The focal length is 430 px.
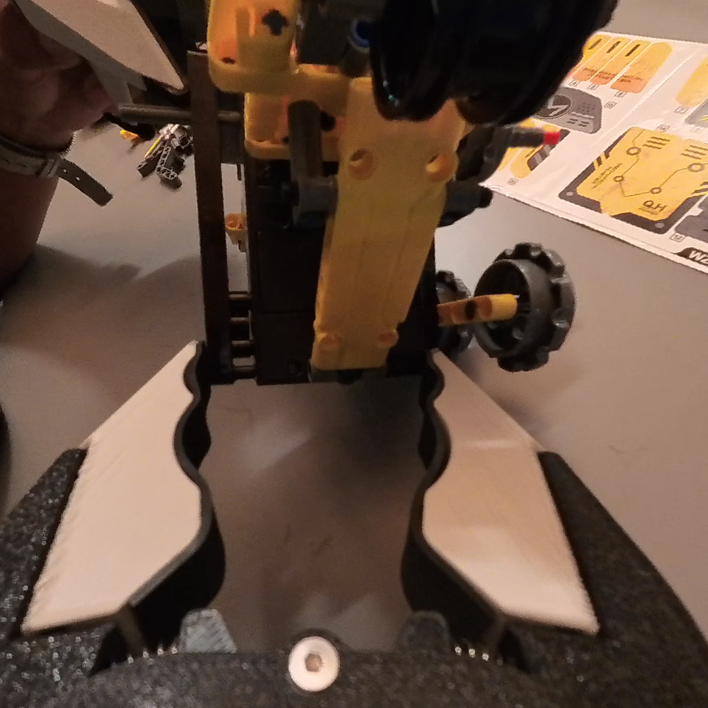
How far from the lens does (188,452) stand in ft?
0.303

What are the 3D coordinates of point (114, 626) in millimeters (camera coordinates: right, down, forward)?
(-33, 38, 55)

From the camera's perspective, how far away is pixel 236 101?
0.430 ft

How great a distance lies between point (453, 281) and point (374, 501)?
9.2cm

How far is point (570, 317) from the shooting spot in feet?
0.428

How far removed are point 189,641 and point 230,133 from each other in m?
0.136

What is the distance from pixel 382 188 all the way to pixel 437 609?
8.4 cm

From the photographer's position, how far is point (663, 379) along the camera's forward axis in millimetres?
169

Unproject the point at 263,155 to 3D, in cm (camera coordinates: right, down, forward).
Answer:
(-2.3, -5.0, 11.4)

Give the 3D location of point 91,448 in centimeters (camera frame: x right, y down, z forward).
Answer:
(-5.5, 2.0, 8.5)

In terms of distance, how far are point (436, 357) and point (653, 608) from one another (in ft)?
0.251

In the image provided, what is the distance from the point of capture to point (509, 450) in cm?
9.1

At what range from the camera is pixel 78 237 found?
360mm

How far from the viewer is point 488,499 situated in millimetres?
79

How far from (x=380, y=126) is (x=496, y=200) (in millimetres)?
170

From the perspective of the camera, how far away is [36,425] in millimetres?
257

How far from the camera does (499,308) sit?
0.422 feet
